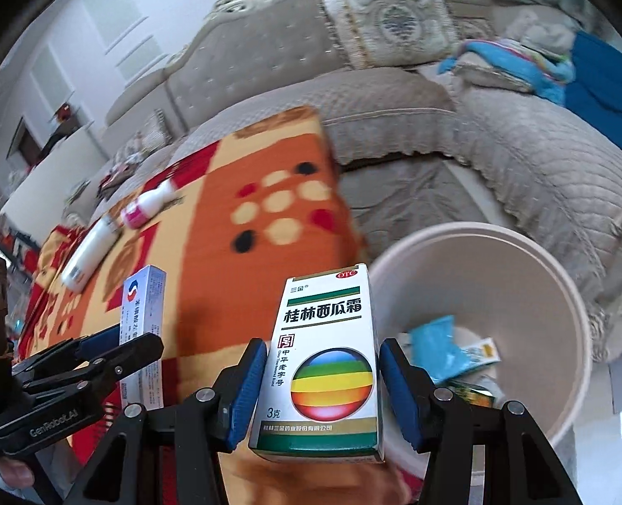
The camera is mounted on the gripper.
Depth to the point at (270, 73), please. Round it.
About 122cm.
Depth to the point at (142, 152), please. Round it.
About 141cm.
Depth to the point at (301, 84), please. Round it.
About 111cm.
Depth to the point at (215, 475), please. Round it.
About 4cm.
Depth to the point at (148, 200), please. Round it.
About 37cm.
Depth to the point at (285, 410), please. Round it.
About 8cm.
